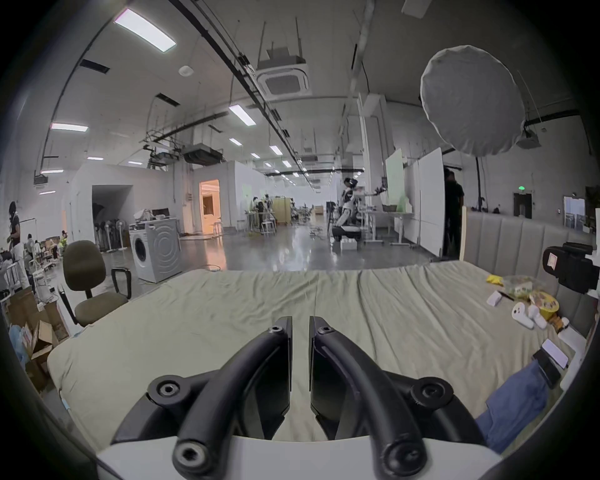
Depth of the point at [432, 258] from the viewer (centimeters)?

231.2cm.

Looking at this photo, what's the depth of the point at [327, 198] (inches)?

282.3in.

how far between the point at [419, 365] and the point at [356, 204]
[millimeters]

4381mm.

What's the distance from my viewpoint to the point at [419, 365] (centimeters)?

30.2cm.

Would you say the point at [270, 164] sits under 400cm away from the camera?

No.

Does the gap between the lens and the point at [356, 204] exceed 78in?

Yes.

